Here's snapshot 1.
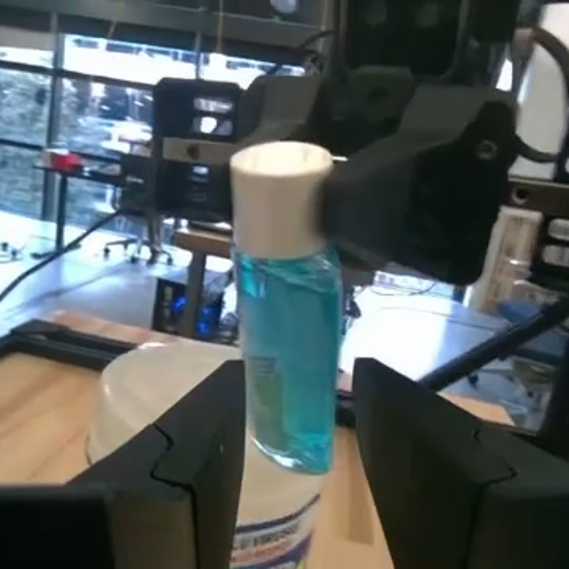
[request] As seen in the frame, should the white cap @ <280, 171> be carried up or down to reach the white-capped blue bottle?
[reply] down
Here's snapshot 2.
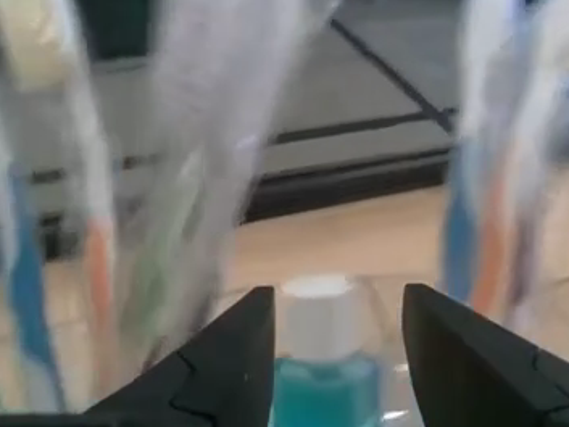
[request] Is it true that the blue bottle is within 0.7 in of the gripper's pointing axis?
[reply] no
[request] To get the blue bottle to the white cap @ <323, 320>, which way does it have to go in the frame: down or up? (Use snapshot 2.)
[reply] up
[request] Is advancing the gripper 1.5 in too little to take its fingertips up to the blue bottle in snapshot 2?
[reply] no
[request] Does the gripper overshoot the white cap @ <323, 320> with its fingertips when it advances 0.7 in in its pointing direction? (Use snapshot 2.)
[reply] no
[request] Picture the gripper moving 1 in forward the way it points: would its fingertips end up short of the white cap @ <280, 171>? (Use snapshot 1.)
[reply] no
